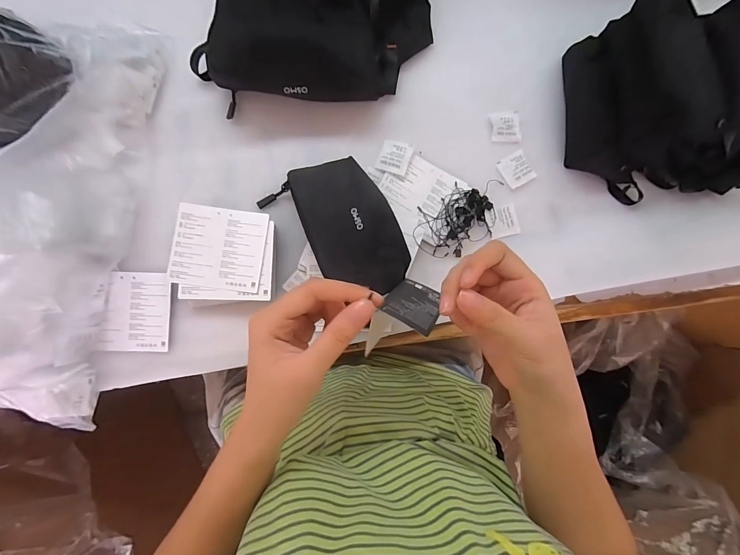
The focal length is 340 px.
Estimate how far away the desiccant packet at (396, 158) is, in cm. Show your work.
Opposite edges: (400, 141), (388, 172)
Physical size ≈ 4.1 cm
Apparent size = √((400 - 388)² + (172 - 141)²) = 33 px
Distance from the camera = focal length · physical size / apparent size = 340 · 4.1 / 33 = 42.2 cm
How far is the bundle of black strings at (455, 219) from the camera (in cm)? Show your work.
Opposite edges: (418, 211), (495, 211)
Physical size ≈ 9.7 cm
Apparent size = 495 - 418 = 77 px
Distance from the camera = focal length · physical size / apparent size = 340 · 9.7 / 77 = 42.8 cm
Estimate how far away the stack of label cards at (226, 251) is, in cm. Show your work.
Opposite edges: (169, 254), (267, 254)
Physical size ≈ 11.2 cm
Apparent size = 267 - 169 = 98 px
Distance from the camera = focal length · physical size / apparent size = 340 · 11.2 / 98 = 38.9 cm
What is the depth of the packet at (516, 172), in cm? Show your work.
Opposite edges: (507, 155), (524, 184)
Physical size ≈ 4.3 cm
Apparent size = √((524 - 507)² + (184 - 155)²) = 34 px
Distance from the camera = focal length · physical size / apparent size = 340 · 4.3 / 34 = 43.0 cm
